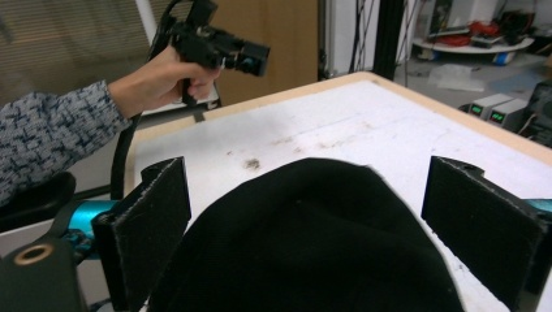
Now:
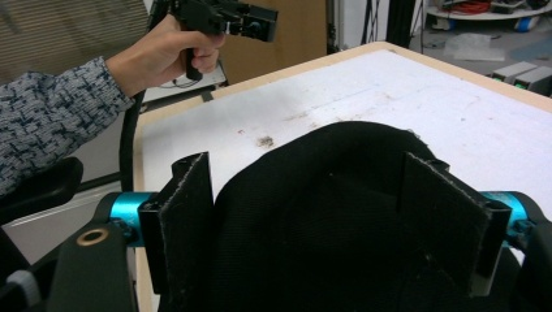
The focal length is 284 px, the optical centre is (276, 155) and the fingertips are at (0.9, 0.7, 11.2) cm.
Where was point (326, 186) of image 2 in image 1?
[295, 211]
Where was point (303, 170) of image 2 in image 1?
[274, 198]
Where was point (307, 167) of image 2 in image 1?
[278, 195]
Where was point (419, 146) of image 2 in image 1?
[376, 179]
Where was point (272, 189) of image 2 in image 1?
[248, 213]
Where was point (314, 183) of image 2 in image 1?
[283, 209]
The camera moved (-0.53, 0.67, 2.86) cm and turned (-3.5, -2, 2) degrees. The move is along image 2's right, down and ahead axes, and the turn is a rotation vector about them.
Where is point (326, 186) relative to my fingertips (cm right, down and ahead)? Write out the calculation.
Match in image 1: (295, 211)
Lens distortion: small
Corrected for the turn = (295, 211) rotated by (3.5, 2, -2) degrees = (306, 192)
Parallax in x = 306 − 326 = -20 px
Pixels from centre = 306 − 276 = 30 px
Depth = (focal length × move right − pixels from centre × move ahead) / parallax = (284 × (-0.53) − 30 × 2.86) / (-20) = (-150.52 − 85.8) / (-20) = -236.32 / (-20) = 11.8 cm
Right of the camera = (x − centre x) × depth / focal length = (326 − 276) × 11.8 / 284 = 2.1 cm
Down from the camera = (y − centre y) × depth / focal length = (186 − 155) × 11.8 / 284 = 1.3 cm
Offset = (right, down, depth) − fingertips = (2.1, 1.3, 11.8) − (0.9, 0.7, 11.2) = (1.2, 0.6, 0.6) cm
Between the fingers? yes
